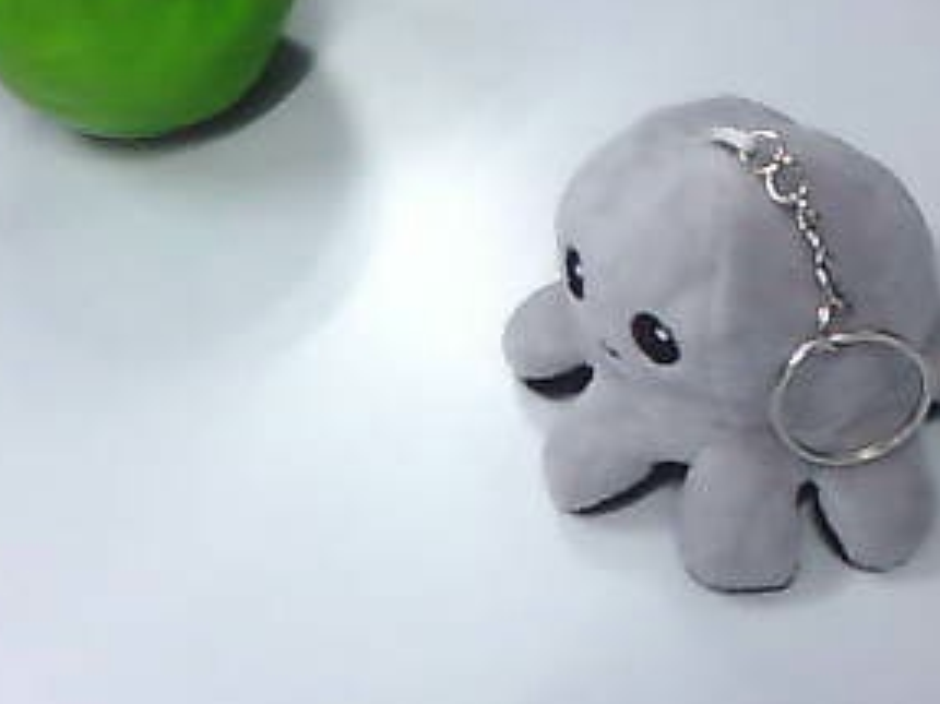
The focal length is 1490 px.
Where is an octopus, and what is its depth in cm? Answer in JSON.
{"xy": [676, 312], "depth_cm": 22.8}
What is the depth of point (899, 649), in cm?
23.2
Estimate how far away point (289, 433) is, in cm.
28.0
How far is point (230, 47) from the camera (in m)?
0.32
